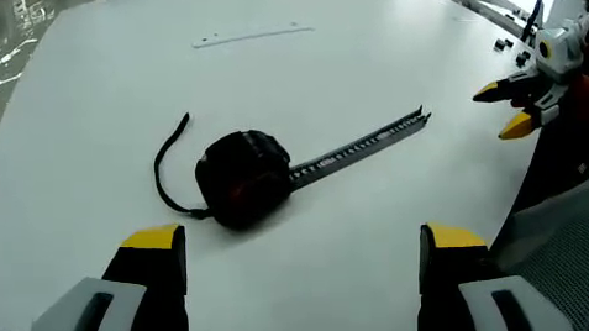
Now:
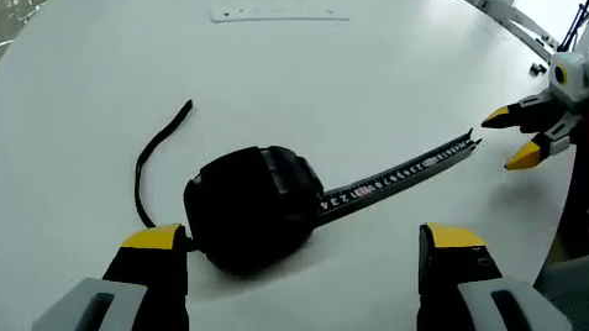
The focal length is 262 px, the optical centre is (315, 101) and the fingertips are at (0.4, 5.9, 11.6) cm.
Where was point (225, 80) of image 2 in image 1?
[213, 95]
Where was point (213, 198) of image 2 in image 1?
[216, 171]
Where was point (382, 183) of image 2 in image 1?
[342, 155]
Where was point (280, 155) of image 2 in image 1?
[256, 135]
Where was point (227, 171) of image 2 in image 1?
[224, 148]
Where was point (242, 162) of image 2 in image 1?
[232, 142]
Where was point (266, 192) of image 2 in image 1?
[251, 162]
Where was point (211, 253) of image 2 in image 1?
[217, 216]
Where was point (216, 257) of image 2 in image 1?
[221, 218]
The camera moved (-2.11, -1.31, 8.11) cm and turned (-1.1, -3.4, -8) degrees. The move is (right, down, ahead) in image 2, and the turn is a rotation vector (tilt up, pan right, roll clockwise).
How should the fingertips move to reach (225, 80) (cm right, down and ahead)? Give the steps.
Same point in image 1: (213, 95)
Lens distortion: small
Corrected for the turn = (213, 95) rotated by (1.1, 3.4, 8) degrees = (232, 77)
Parallax in x = 232 - 225 = 7 px, too small to triangulate
Estimated depth: about 31.0 cm
Right of the camera: about -11.1 cm
Down from the camera: about -2.6 cm
Offset = (right, down, depth) - fingertips = (-11.1, -2.6, 31.0) - (0.4, 5.9, 11.6) = (-11.5, -8.5, 19.4) cm
Between the fingers? no
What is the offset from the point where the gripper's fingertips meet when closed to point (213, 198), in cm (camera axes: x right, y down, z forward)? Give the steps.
Same point in image 1: (216, 171)
Lens distortion: too large to triangulate
Estimated depth: about 12.2 cm
Right of the camera: about -5.3 cm
Down from the camera: about 5.0 cm
Offset = (right, down, depth) - fingertips = (-5.3, 5.0, 12.2) - (0.4, 5.9, 11.6) = (-5.7, -0.9, 0.6) cm
Between the fingers? no
